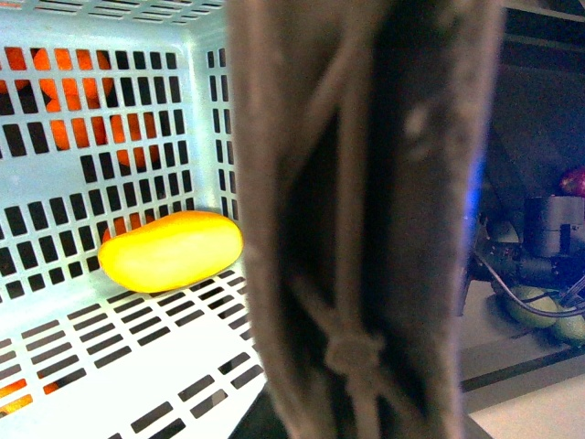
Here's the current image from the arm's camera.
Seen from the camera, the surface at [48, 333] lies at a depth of 26.3 cm.
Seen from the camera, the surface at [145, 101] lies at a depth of 29.8 cm.
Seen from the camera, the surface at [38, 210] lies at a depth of 26.8 cm.
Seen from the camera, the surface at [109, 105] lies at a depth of 28.2 cm.
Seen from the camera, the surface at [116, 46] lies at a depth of 27.4 cm.
